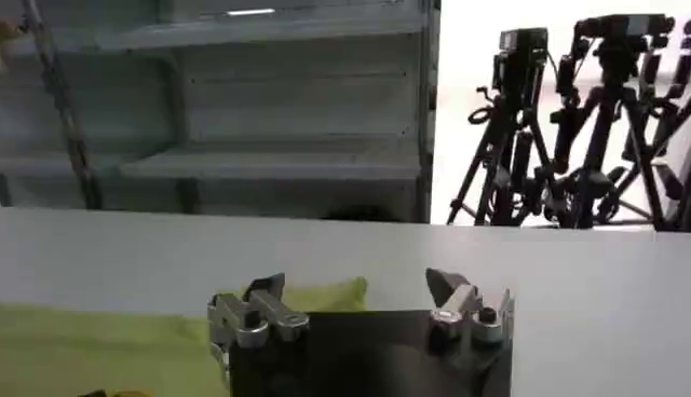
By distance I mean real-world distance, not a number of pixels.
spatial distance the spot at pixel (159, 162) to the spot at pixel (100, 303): 34.8 in
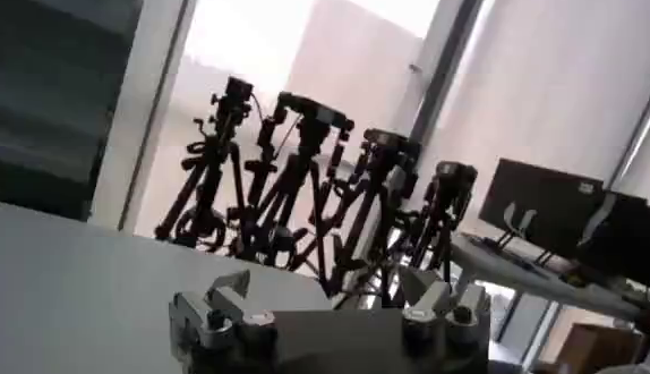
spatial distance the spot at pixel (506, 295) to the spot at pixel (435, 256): 53.8 in
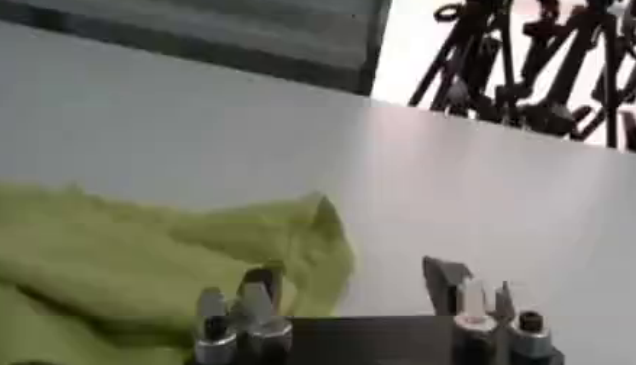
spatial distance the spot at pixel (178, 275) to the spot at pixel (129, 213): 2.5 in
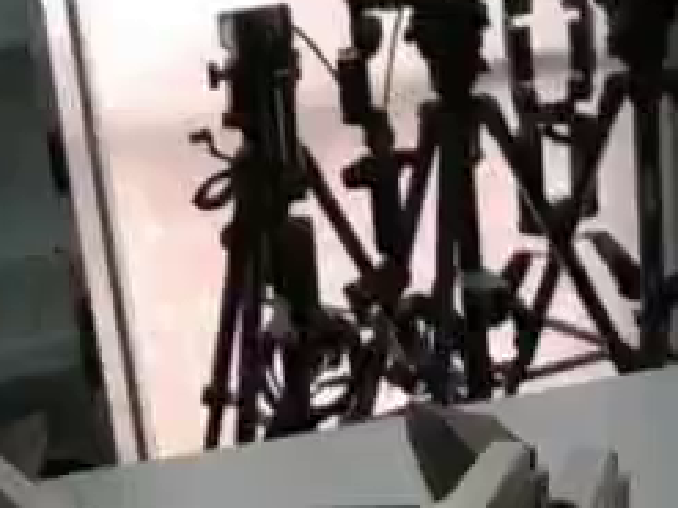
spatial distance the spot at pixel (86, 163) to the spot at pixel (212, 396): 16.4 in
